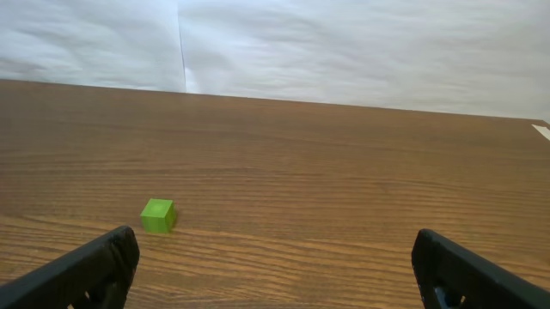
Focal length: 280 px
(1) camera to the point at (x=85, y=165) distance pls
Solution: 40.4 centimeters.
(2) camera to the point at (x=217, y=78) distance pls
Solution: 61.8 centimeters.
(3) camera to the point at (x=269, y=163) distance pls
Solution: 43.0 centimeters.
(4) camera to the point at (x=340, y=219) distance pls
Solution: 34.1 centimeters.
(5) camera to the point at (x=103, y=184) distance pls
Solution: 37.2 centimeters.
